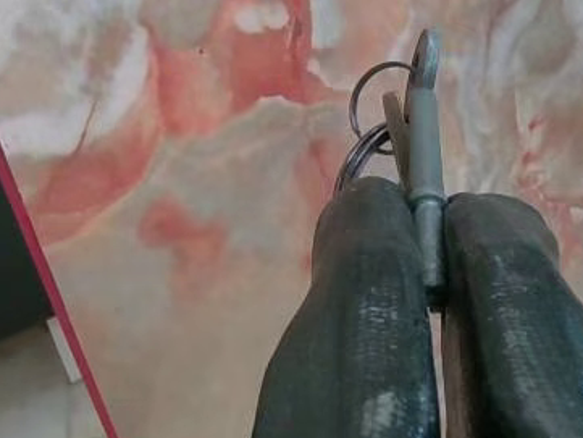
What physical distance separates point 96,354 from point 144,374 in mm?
27

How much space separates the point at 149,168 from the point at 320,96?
81 mm

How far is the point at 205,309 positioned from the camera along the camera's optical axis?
0.943 feet

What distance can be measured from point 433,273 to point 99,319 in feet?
0.641

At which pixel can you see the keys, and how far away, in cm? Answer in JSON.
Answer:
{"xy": [412, 136], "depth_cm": 11.0}

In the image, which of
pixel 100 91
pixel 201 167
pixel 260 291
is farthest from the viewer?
pixel 260 291

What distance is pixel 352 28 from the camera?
0.279 m

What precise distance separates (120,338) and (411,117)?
0.185 metres

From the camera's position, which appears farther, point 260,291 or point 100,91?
point 260,291

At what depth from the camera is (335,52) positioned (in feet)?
0.912

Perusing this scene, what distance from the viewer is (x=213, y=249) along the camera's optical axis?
277mm

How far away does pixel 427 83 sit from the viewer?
0.123 meters

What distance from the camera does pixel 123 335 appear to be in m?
0.266

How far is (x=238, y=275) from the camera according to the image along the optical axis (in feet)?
0.956

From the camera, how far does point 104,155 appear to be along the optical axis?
0.762 feet

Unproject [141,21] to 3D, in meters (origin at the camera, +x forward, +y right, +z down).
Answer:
(0.222, -0.049, -0.066)

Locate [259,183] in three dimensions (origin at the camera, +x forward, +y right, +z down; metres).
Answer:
(0.278, -0.013, -0.015)

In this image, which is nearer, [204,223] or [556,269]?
[556,269]
